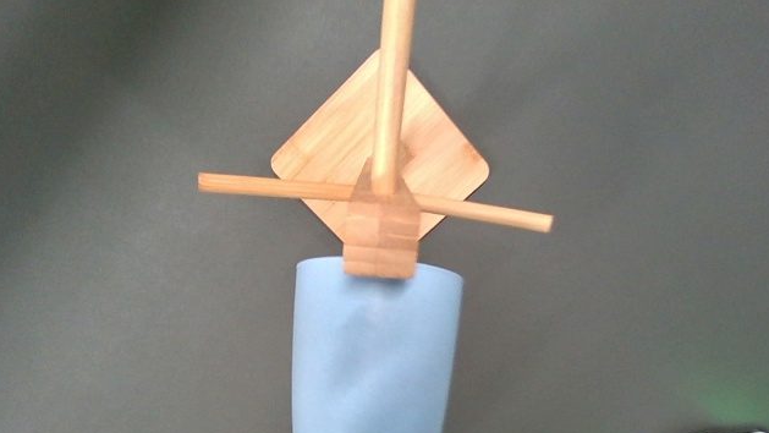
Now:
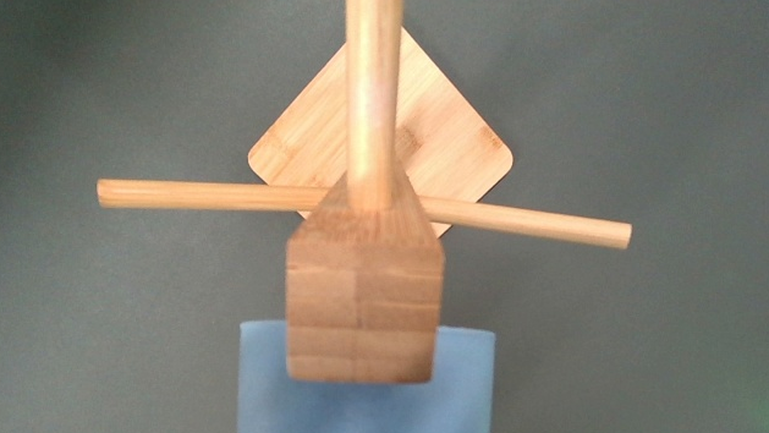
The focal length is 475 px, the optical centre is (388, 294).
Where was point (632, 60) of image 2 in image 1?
[587, 94]
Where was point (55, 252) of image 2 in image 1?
[101, 235]
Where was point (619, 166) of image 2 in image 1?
[576, 180]
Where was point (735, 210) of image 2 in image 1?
[671, 220]
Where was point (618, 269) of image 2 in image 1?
[575, 266]
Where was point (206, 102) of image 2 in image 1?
[237, 114]
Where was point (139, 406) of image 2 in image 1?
[164, 372]
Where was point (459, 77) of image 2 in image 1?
[446, 103]
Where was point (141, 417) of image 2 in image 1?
[164, 382]
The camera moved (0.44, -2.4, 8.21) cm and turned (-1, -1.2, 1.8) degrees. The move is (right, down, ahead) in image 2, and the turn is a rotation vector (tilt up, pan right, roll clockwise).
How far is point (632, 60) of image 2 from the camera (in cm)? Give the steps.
Same point in image 1: (587, 94)
Lens distortion: small
Without the rotation = (587, 94) rotated by (1, 1.2, -1.8) degrees = (594, 76)
Disparity in x = 594 − 632 = -38 px
Pixels from centre = 594 − 388 = 206 px
Depth = (focal length × move right − pixels from centre × move ahead) / disparity = (475 × 0.44 − 206 × 8.21) / (-38) = (209 − 1691.26) / (-38) = -1482.26 / (-38) = 39.0 cm
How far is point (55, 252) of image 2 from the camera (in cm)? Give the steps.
Same point in image 1: (101, 235)
Lens distortion: small
Without the rotation = (101, 235) rotated by (1, 1.2, -1.8) degrees = (112, 236)
Disparity in x = 112 − 55 = 57 px
Pixels from centre = 112 − 388 = -276 px
Depth = (focal length × move right − pixels from centre × move ahead) / disparity = (475 × 0.44 − (-276) × 8.21) / 57 = (209 − (-2265.96)) / 57 = 2474.96 / 57 = 43.4 cm
